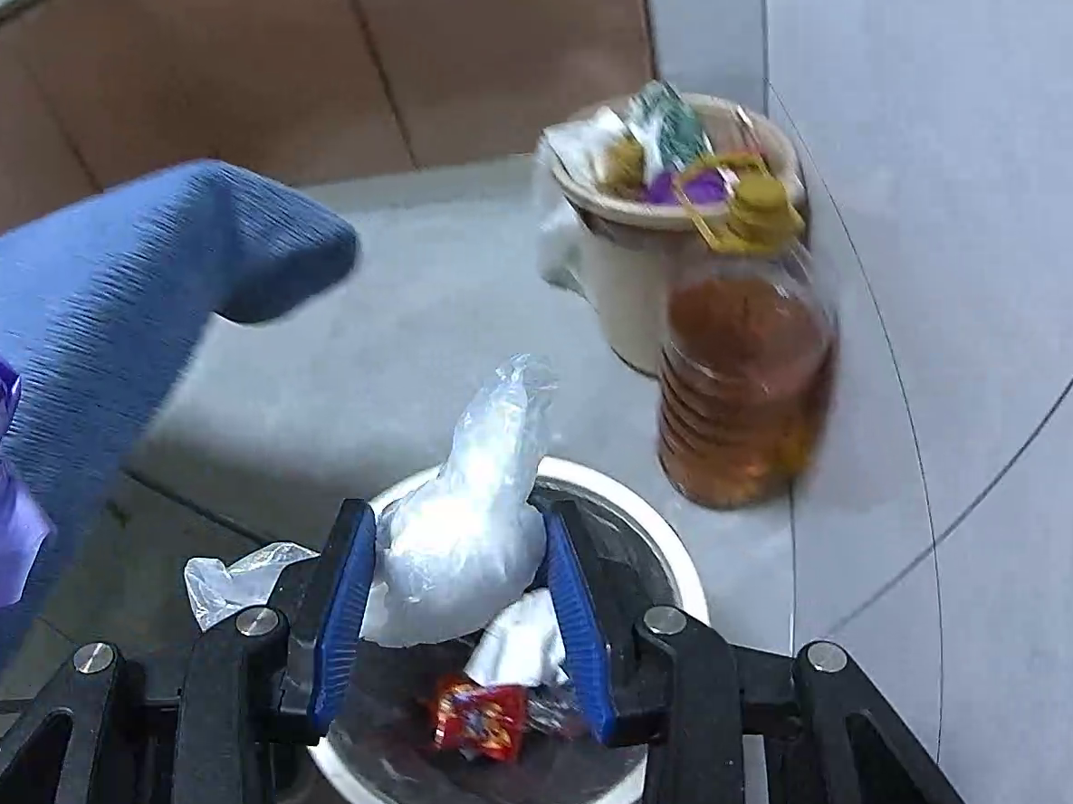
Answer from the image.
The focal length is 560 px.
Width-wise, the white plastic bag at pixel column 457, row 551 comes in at 2.9 cm.
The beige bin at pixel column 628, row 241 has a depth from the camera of 51.4 cm.
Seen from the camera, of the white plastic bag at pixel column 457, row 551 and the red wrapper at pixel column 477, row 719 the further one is the red wrapper.
